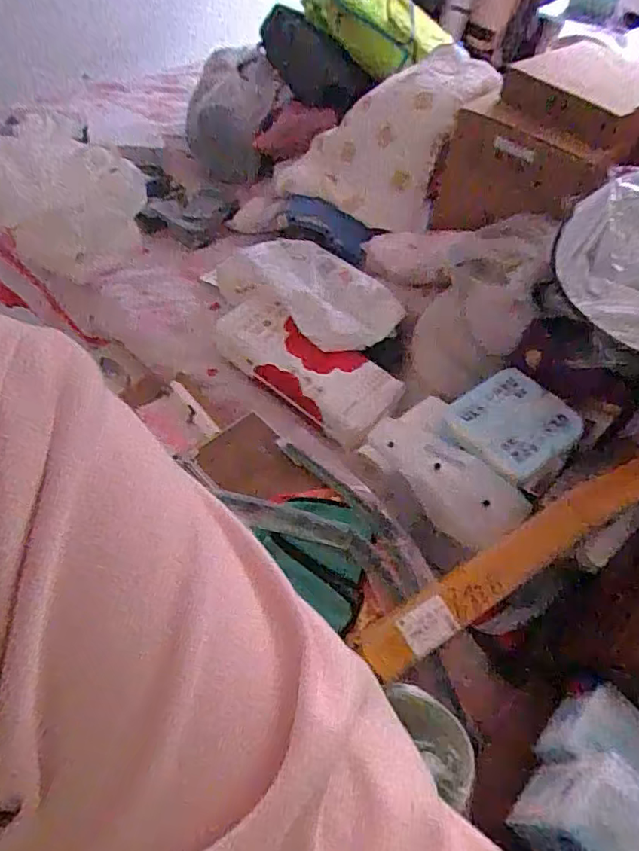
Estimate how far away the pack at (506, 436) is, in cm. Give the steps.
Edges: (464, 393), (563, 465)
Physical size ≈ 22.5 cm
Size in pixels = √((563 − 464)² + (465 − 393)²) = 122 px
Focal length ≈ 540 px
Distance = focal length × physical size / size in pixels = 540 × 22.5 / 122 = 99.6 cm
